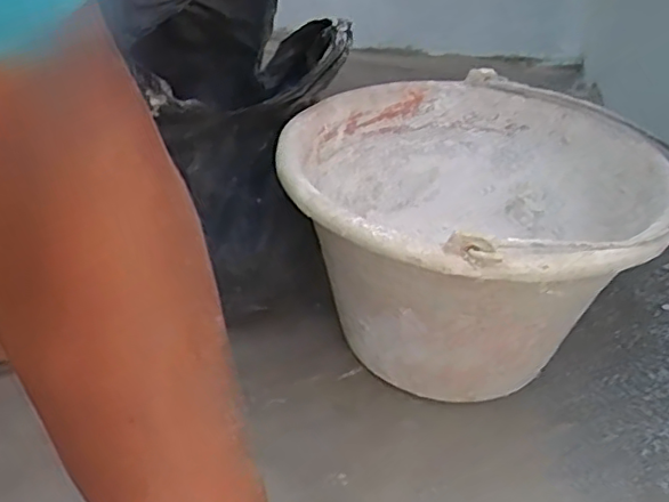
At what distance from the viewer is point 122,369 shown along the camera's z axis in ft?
0.722

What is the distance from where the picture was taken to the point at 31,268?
216mm

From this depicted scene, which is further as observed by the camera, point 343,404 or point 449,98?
point 449,98

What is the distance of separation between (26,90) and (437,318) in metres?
0.265

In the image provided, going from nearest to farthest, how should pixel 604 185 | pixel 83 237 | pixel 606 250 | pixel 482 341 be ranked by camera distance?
pixel 83 237
pixel 606 250
pixel 482 341
pixel 604 185

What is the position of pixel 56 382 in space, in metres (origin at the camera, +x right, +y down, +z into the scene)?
(-0.091, 0.043, 0.228)

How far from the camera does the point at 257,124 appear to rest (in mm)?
471

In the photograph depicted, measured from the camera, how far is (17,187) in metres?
0.211

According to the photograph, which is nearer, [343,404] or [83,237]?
[83,237]

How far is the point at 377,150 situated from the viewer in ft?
1.791

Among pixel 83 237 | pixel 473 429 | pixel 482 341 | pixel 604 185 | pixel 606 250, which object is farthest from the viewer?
pixel 604 185

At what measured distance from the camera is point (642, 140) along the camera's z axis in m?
0.510

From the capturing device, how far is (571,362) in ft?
1.728

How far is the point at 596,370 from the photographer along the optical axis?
52.0 centimetres

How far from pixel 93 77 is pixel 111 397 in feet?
0.339

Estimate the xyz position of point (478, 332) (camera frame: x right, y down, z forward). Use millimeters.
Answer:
(86, 49, 409)

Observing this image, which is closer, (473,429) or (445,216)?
(473,429)

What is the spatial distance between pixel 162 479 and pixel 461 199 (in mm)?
390

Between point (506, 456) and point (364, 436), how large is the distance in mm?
95

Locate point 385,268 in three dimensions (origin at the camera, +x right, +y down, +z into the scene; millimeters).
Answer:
(27, 10, 369)

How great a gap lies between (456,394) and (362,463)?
0.080 m

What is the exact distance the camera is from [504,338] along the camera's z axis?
41.1 centimetres

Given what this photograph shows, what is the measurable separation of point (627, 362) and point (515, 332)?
179mm
